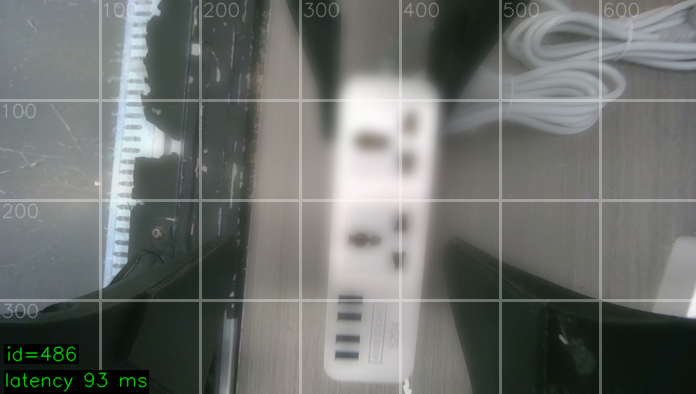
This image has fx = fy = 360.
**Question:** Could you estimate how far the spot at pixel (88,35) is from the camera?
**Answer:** ~13.4 in

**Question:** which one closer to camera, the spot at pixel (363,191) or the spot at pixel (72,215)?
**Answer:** the spot at pixel (363,191)

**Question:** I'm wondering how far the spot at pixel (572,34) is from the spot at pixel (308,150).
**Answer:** ~9.8 in

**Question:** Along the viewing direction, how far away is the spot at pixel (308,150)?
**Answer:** ~12.6 in

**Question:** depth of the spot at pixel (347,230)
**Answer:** ~6.9 in

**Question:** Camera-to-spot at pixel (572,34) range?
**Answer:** ~11.9 in

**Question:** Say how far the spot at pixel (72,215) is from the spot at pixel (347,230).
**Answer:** ~11.9 in

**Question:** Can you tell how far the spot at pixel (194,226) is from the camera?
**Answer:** ~12.8 in

